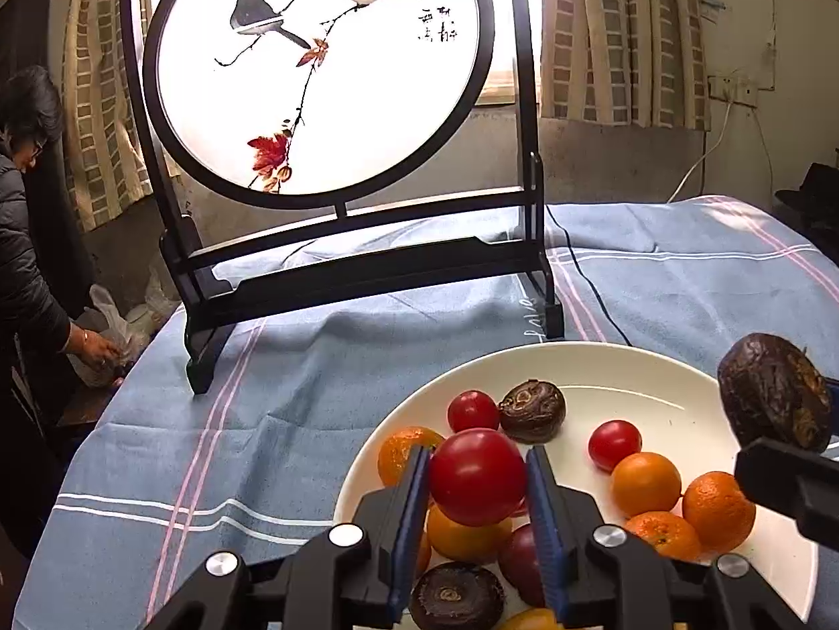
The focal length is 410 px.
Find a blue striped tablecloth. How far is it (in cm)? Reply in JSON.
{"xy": [717, 292], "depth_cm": 38.6}
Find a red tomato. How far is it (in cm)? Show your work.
Location: (477, 476)
Edge pixels: (472, 428), (482, 527)
Apparent size = sqrt((482 - 472)^2 + (527 - 428)^2) = 100 px
Actual size: about 2.9 cm
Depth = focal length * actual size / apparent size = 410 * 2.9 / 100 = 11.9 cm
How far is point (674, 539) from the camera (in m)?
0.154
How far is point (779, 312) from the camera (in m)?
0.348
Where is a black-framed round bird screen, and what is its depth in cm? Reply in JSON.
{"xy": [321, 50], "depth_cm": 24.4}
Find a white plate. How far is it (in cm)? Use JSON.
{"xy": [650, 372], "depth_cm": 26.2}
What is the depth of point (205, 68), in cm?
21.7
